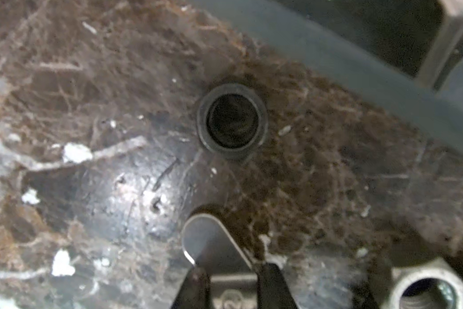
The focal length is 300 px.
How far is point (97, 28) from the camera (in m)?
0.093
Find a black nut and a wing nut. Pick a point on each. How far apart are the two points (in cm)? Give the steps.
Black nut: pixel (232, 121), depth ≈ 9.5 cm
Wing nut: pixel (209, 239), depth ≈ 9.8 cm
Offset in the image plane ≈ 3.7 cm
Depth offset = 9.8 - 9.5 = 0.3 cm
Total distance = √(offset in the image plane² + depth offset²) = √(3.7² + 0.3²) = 3.7 cm
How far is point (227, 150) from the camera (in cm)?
8.5
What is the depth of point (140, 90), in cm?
9.6
